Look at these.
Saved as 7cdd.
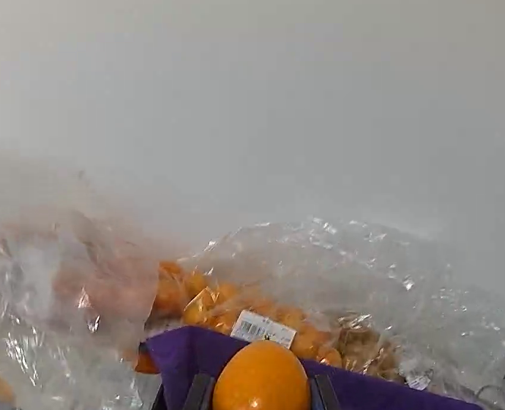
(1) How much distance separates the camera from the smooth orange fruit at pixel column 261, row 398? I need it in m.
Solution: about 0.090m
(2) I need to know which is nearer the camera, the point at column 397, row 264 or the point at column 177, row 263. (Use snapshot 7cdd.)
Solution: the point at column 397, row 264
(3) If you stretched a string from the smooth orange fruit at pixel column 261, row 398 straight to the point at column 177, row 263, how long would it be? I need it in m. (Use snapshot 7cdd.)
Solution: about 0.324m
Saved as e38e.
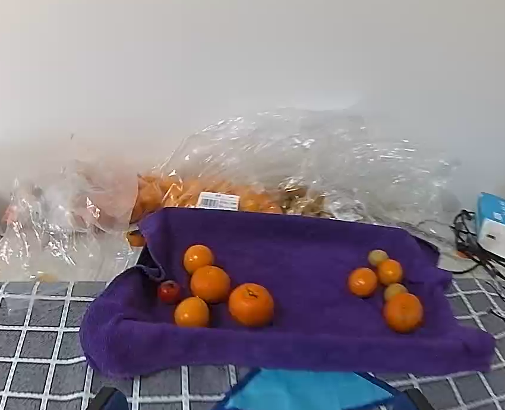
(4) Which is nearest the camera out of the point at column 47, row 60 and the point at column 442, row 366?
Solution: the point at column 442, row 366
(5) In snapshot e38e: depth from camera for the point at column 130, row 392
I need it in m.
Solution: about 0.260m
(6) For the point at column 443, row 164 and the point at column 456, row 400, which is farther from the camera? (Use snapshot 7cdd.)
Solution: the point at column 443, row 164
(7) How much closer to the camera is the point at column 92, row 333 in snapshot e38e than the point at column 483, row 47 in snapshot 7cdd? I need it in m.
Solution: 0.109m
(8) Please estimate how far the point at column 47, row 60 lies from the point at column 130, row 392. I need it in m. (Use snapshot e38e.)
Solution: about 0.504m
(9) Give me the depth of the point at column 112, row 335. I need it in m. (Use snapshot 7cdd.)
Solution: about 0.250m
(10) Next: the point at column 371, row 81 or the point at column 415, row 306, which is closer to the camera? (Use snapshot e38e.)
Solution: the point at column 415, row 306
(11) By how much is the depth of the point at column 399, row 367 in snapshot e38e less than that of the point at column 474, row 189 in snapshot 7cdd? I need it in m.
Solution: 0.128m
